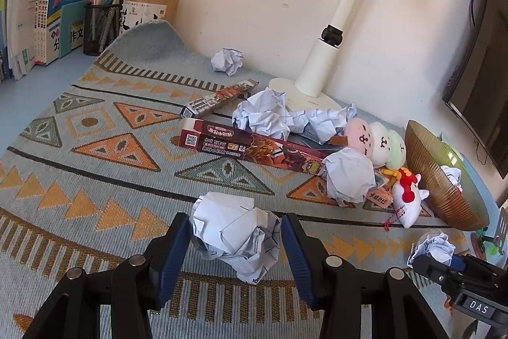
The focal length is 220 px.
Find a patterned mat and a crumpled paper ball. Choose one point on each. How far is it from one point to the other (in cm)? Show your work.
Patterned mat: at (92, 172), depth ≈ 15.2 cm
Crumpled paper ball: at (237, 238), depth ≈ 10.5 cm
Gap in the image plane ≈ 11.8 cm
Depth gap = 15.2 − 10.5 = 4.7 cm
Distance = √(gap in the image plane² + depth gap²) = √(11.8² + 4.7²) = 12.7 cm
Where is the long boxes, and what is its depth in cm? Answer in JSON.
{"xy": [279, 153], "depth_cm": 21.3}
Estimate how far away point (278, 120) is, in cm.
23.1
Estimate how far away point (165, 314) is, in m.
0.10
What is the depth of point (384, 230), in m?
0.20
